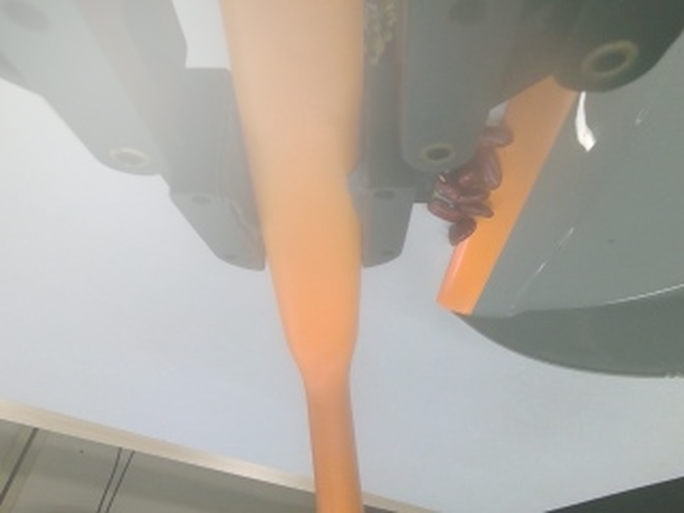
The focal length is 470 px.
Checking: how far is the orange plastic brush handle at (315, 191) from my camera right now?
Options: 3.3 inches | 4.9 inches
3.3 inches
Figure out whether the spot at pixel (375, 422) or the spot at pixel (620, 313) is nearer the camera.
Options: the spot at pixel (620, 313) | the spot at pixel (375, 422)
the spot at pixel (620, 313)
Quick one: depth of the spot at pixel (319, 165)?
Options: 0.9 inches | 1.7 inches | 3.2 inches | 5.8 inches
3.2 inches
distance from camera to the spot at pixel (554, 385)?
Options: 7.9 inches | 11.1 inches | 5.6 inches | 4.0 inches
11.1 inches
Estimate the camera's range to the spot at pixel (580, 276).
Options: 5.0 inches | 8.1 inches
8.1 inches
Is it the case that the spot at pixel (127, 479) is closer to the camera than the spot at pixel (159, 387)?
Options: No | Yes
No
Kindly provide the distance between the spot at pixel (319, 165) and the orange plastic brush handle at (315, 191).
0.2 inches
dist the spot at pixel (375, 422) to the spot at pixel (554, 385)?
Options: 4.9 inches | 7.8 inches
4.9 inches
